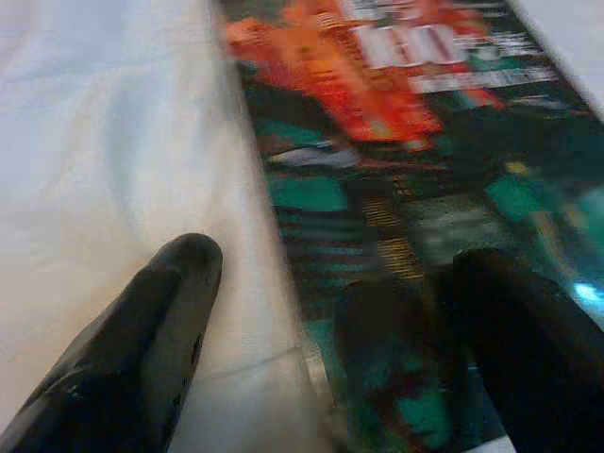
depth at the spot at 539,262	4.3 inches
the spot at 348,327 camera distance	3.6 inches
more remote of the spot at 360,285 and the spot at 367,14	the spot at 367,14
range to the spot at 427,185	4.6 inches
camera range to the spot at 83,305	3.7 inches
the spot at 83,305 distance from the spot at 70,219	1.0 inches
distance from the spot at 539,262 to the spot at 360,285	2.1 inches
